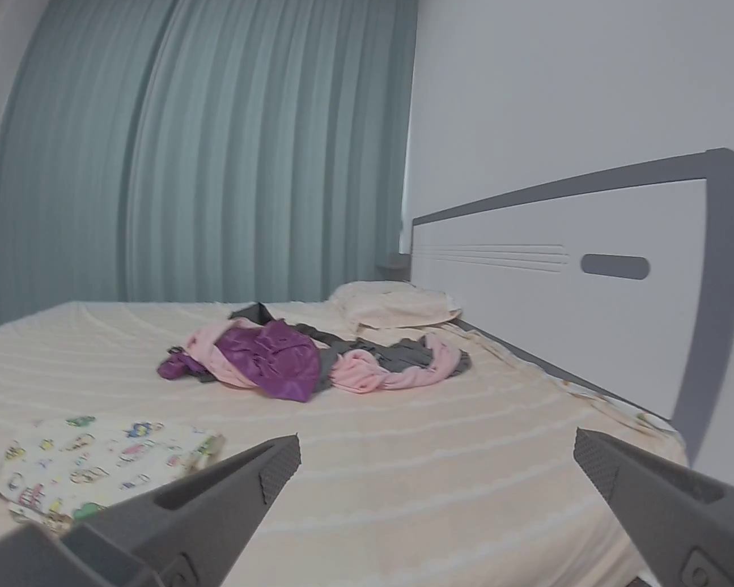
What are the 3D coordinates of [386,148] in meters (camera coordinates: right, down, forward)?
(0.103, -0.965, 1.851)

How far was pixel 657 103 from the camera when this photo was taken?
28.8cm

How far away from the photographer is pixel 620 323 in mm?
396

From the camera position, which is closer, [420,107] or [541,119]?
[541,119]

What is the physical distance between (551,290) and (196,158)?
1.979 m

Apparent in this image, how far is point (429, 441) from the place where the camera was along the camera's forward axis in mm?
402

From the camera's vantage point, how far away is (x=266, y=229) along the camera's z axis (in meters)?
1.777

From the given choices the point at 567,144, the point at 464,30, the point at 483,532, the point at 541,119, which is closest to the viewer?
the point at 483,532

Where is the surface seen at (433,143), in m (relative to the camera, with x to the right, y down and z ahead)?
(0.320, -0.780, 1.395)

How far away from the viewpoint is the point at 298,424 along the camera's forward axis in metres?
0.459

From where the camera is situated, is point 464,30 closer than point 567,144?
No

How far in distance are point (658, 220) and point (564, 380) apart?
0.380 m

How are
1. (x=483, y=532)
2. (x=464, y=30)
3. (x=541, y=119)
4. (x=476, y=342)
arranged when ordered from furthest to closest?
(x=464, y=30) → (x=476, y=342) → (x=541, y=119) → (x=483, y=532)

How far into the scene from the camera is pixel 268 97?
1.647 meters

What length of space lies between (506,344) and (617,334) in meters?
0.362

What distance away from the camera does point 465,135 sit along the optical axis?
103.8 centimetres

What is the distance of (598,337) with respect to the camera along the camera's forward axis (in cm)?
44.7

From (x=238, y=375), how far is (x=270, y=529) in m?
0.351

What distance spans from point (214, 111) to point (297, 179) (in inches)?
27.98

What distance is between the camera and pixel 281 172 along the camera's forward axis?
1.732 metres

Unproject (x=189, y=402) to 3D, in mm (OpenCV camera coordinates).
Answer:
(-338, 198, 505)

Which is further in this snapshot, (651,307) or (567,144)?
(567,144)

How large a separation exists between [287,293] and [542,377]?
1571mm
